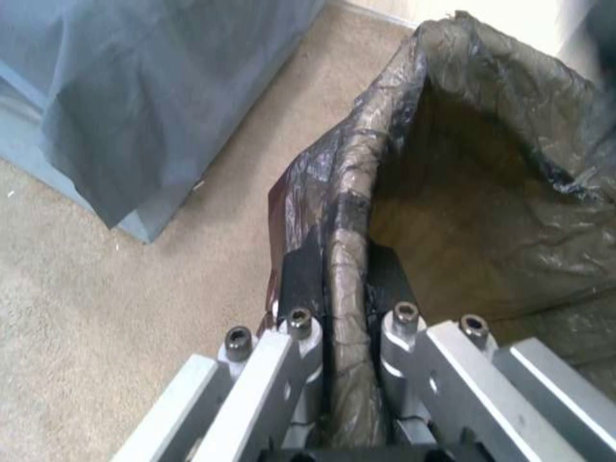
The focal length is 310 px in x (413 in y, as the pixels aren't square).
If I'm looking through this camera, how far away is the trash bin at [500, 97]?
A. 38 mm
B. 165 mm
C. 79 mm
B
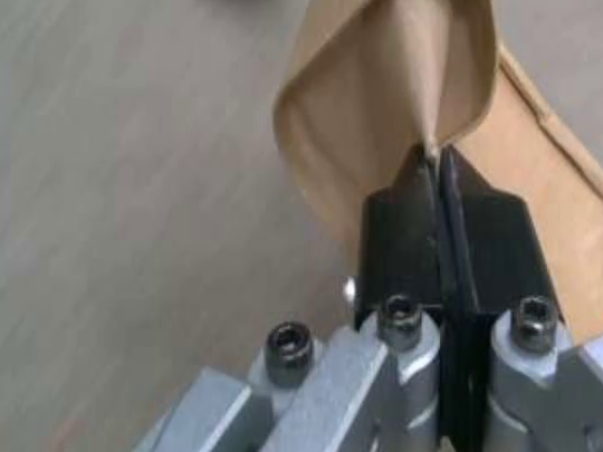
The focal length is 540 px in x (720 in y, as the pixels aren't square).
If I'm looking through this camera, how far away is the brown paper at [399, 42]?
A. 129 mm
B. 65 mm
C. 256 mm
A
